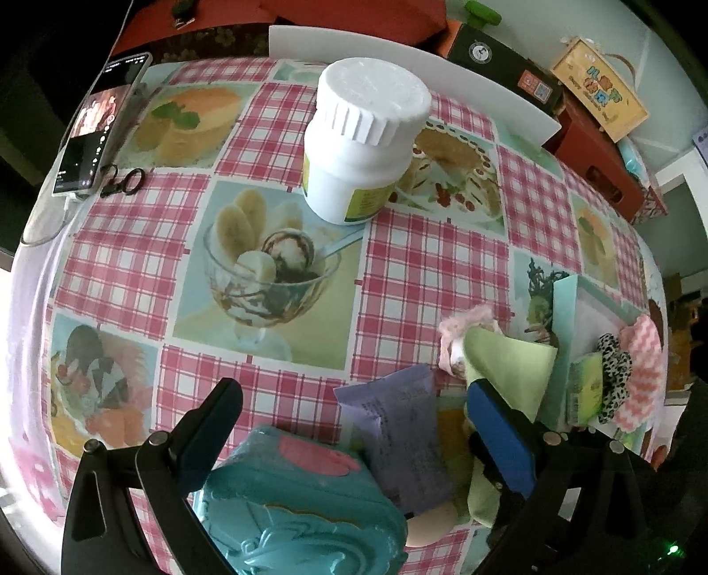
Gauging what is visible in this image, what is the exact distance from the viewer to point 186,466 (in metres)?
0.061

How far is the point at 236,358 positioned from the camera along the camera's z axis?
0.153 meters

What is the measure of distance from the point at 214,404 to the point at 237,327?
7.6 cm

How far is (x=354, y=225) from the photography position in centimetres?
18.5

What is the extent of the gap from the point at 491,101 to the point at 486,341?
317 millimetres

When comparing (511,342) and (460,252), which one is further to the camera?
(460,252)

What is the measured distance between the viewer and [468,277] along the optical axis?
0.634ft

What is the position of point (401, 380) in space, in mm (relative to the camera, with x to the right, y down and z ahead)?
(29, 46, 158)

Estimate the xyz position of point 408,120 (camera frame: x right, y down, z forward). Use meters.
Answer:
(0.022, -0.072, 0.088)

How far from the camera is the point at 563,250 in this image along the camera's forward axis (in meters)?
0.222

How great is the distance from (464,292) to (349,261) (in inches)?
3.46

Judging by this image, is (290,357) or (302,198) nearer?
(290,357)

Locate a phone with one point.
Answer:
(98,128)

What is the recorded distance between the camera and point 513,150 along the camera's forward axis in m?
0.234

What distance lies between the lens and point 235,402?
0.333 ft

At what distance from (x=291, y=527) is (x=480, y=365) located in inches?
5.02

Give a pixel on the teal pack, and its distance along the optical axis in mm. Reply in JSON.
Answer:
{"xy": [301, 509], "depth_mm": 69}

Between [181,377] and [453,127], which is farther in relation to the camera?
[453,127]

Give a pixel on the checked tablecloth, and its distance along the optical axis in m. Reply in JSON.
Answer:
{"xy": [421, 266], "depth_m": 0.188}

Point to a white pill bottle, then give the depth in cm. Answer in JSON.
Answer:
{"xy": [359, 142], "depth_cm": 10.1}

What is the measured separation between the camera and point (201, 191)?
0.164 m
